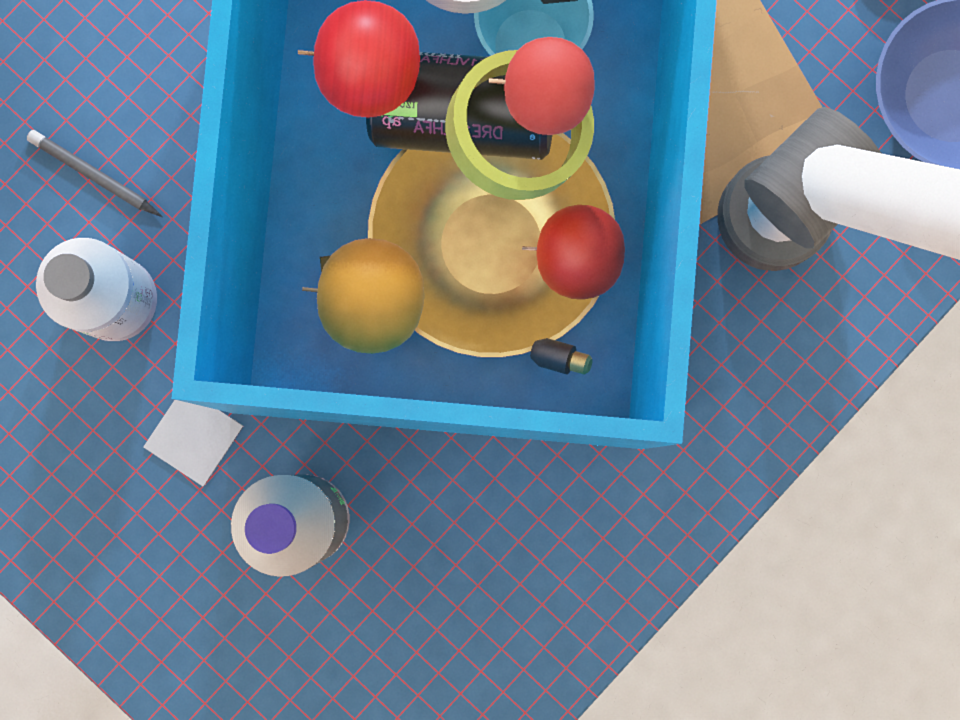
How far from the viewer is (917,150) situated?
110.8cm

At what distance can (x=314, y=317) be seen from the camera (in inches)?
44.05

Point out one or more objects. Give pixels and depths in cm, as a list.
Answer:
- pen (90, 172): 112.1 cm
- bottle (96, 290): 101.1 cm

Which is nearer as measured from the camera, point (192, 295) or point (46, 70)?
point (192, 295)

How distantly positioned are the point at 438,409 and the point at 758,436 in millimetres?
317

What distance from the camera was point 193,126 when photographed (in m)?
1.13

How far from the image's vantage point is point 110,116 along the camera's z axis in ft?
3.72

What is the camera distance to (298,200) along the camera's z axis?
1.12 meters

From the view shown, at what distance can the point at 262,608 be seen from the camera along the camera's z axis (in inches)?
43.59

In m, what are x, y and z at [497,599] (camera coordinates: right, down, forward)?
(0.013, 0.173, 1.108)

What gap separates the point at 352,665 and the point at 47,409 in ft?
0.95

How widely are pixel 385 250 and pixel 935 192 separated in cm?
35.9

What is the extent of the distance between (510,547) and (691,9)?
405mm

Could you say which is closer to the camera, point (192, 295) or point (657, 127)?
point (192, 295)

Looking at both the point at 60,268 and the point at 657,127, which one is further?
the point at 657,127

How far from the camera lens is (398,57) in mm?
950

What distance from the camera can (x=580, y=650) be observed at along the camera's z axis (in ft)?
3.62

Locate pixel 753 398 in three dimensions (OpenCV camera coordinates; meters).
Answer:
(0.200, 0.028, 1.118)
